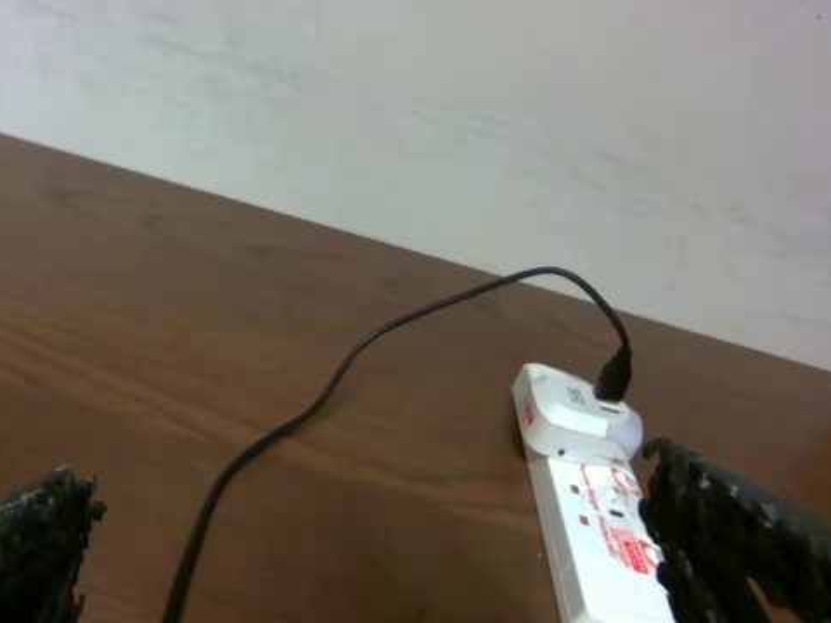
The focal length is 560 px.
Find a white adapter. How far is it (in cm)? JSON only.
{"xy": [582, 431], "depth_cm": 32.8}
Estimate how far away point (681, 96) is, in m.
0.513
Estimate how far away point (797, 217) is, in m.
0.546
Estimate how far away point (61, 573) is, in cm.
8.7
